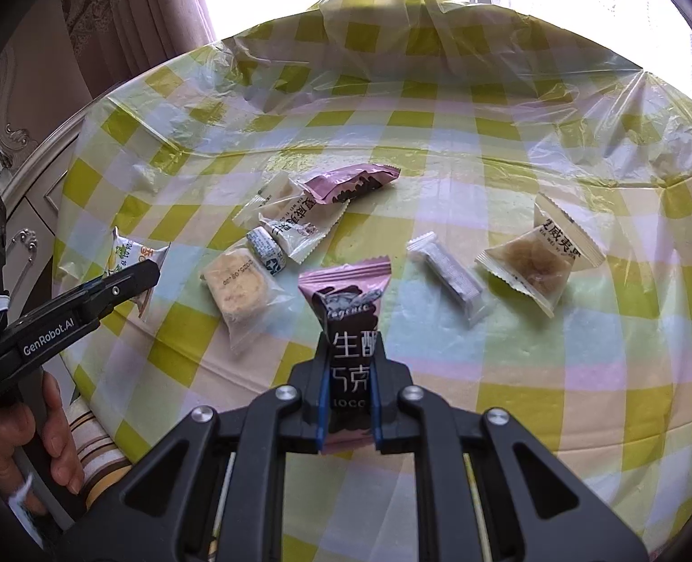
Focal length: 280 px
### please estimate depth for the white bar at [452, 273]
15.6cm

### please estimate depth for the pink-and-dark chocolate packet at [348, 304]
10.2cm

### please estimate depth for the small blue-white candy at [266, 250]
18.0cm

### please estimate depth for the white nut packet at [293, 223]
20.4cm

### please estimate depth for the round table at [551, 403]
11.1cm

